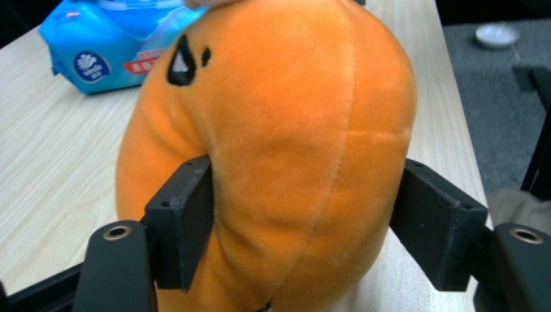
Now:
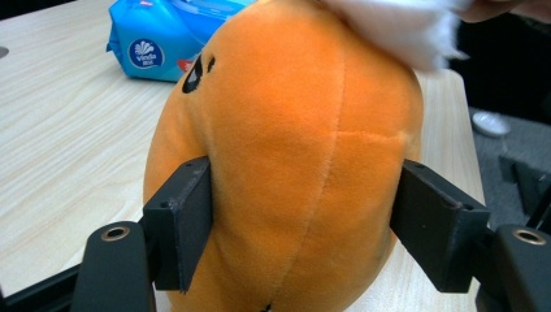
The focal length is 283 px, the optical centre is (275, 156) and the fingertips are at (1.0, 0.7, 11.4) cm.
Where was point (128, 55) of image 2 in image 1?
[75, 73]
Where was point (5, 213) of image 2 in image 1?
out of view
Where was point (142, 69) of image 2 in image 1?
[93, 83]
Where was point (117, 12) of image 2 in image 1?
[48, 31]
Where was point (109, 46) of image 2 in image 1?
[55, 69]
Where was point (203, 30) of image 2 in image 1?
[137, 25]
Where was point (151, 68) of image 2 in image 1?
[101, 79]
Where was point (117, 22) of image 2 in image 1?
[52, 42]
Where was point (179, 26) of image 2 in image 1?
[112, 28]
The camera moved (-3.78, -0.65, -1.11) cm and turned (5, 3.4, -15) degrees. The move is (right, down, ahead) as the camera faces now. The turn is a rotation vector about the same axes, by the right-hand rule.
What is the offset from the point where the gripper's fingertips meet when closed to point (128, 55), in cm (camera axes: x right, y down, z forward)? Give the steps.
In image 1: (75, 73)
Lens distortion: small
Corrected for the turn = (75, 73) rotated by (-5, -3.4, 15) degrees = (81, 45)
Shift in x = 81 - 128 = -47 px
Pixels from centre = 81 - 275 = -194 px
Depth = (focal length * move right - pixels from centre * move ahead) / shift = (283 * (-3.78) - (-194) * (-1.11)) / (-47) = (-1069.74 - 215.34) / (-47) = -1285.08 / (-47) = 27.3 cm
Right of the camera: about -14.4 cm
Down from the camera: about -9.8 cm
From the fingertips = (right, down, depth) - fingertips = (-14.4, -9.8, 27.3) - (1.0, 0.7, 11.4) = (-15.4, -10.5, 15.9) cm
If I closed now, would that point be between the fingertips? no
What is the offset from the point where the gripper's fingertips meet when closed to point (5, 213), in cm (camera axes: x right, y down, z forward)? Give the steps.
In image 1: out of view, so can't triangulate
Depth by eye: about 17.4 cm
Right of the camera = (x - centre x) * depth / focal length = (5 - 275) * 17.4 / 283 = -16.6 cm
Down from the camera = (y - centre y) * depth / focal length = (213 - 156) * 17.4 / 283 = 3.5 cm
From the fingertips = (right, down, depth) - fingertips = (-16.6, 3.5, 17.4) - (1.0, 0.7, 11.4) = (-17.6, 2.8, 6.0) cm
If I closed now, would that point be between the fingertips? no
